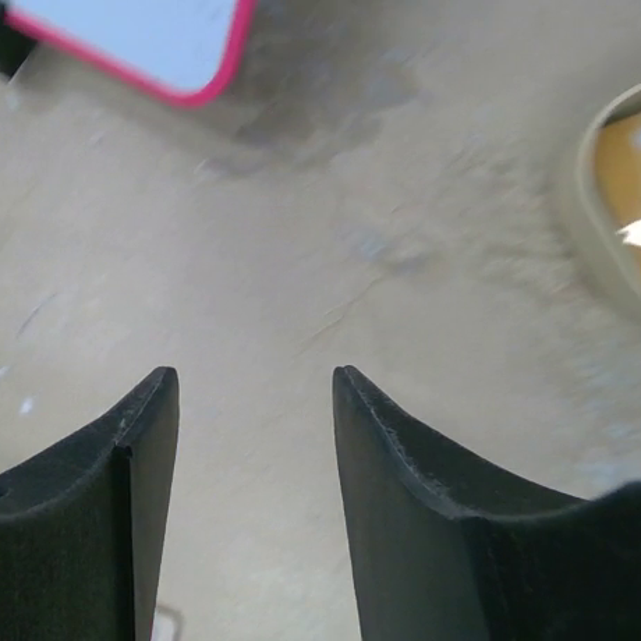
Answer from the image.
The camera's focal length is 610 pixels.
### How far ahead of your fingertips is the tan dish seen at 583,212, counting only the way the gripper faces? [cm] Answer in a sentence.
In the gripper's forward direction, the gap from the tips to the tan dish seen at 583,212 measures 11.9 cm.

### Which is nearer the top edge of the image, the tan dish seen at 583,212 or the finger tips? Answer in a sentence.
The tan dish seen at 583,212 is nearer the top of the image than the finger tips.

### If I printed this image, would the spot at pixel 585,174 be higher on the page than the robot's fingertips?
Yes.

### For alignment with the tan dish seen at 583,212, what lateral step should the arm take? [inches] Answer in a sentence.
The off-center distance of the tan dish seen at 583,212 from the gripper centerline is 5.6 in to the right.

